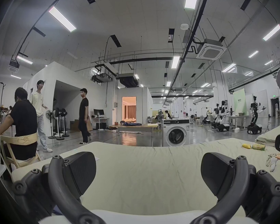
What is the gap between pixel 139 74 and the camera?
9.230 m

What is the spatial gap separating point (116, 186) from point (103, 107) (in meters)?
6.844

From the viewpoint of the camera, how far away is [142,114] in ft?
23.119

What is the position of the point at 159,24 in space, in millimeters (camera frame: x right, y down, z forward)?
(892, -4316, 3459)

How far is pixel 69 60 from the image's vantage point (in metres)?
6.038

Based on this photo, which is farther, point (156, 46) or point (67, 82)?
point (156, 46)

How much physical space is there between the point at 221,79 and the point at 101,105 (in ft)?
30.424

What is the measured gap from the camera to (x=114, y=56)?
250.29 inches

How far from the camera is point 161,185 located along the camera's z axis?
41.2 cm

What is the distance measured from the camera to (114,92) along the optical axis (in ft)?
22.598

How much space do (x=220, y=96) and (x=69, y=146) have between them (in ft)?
28.693

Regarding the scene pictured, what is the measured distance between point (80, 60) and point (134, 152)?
8.579 m

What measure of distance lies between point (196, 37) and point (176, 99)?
5.395m

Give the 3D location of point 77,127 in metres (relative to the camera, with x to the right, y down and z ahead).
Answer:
(-3.432, 0.870, 4.616)

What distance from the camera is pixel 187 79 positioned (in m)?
9.237

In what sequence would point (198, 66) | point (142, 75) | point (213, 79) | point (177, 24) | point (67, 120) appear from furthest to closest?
point (142, 75)
point (198, 66)
point (213, 79)
point (67, 120)
point (177, 24)

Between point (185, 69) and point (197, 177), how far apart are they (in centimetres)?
968.8

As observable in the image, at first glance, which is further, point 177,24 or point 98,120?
point 98,120

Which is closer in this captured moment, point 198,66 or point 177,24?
point 177,24

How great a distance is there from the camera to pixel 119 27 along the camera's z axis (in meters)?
3.639

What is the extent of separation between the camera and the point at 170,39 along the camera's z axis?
444.2cm

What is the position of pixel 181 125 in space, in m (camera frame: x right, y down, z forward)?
(0.890, 0.297, 1.949)

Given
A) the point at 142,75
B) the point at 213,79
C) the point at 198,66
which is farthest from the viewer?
the point at 142,75
